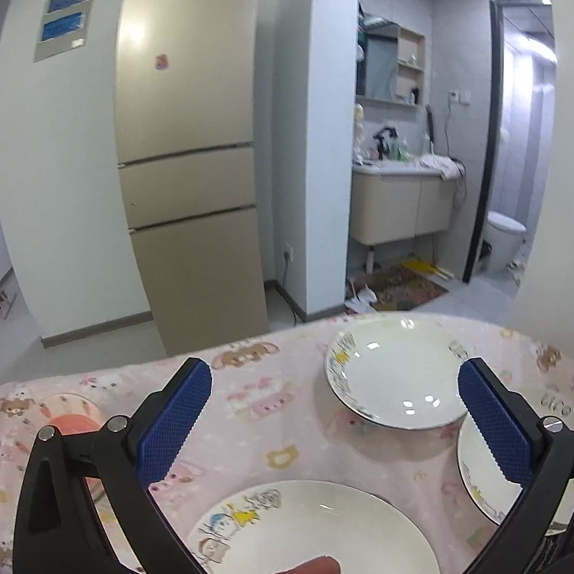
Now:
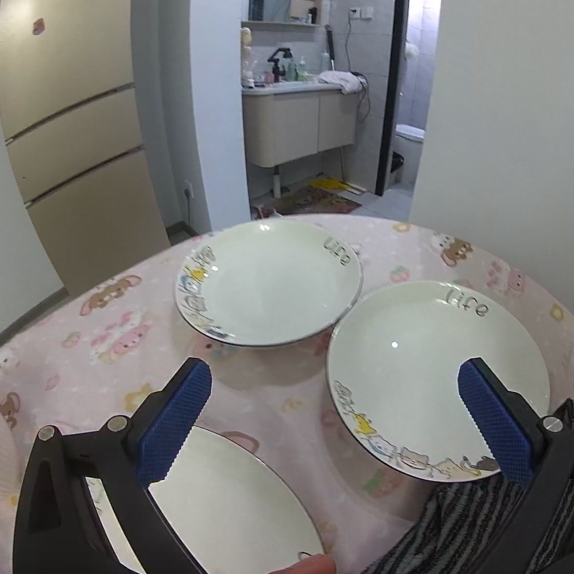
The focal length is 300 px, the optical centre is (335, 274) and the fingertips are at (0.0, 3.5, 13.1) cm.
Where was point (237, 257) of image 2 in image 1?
[375, 347]
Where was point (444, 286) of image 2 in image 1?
[542, 391]
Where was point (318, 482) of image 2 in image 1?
[436, 535]
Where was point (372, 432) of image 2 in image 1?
[481, 499]
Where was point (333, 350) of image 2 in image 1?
[461, 438]
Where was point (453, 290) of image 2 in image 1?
[547, 394]
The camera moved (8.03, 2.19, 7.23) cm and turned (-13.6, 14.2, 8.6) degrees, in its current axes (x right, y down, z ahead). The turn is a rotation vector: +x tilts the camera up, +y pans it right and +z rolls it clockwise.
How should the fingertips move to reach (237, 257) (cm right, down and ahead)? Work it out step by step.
Same point in image 1: (375, 347)
Lens distortion: too large to triangulate
Estimated depth ~ 36.4 cm
Right of the camera ~ -12.3 cm
Down from the camera ~ -2.1 cm
From the fingertips = (right, down, depth) - fingertips = (-12.3, -2.1, 36.4) - (0.0, 3.5, 13.1) = (-12.3, -5.6, 23.3) cm
Would closing now pinch that exact spot? no
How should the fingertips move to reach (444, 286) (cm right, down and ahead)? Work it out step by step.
Same point in image 1: (542, 391)
Lens distortion: too large to triangulate
Estimated depth ~ 30.3 cm
Right of the camera ~ 11.6 cm
Down from the camera ~ 1.3 cm
From the fingertips = (right, down, depth) - fingertips = (11.6, 1.3, 30.3) - (0.0, 3.5, 13.1) = (11.6, -2.2, 17.2) cm
Would closing now pinch that exact spot? no
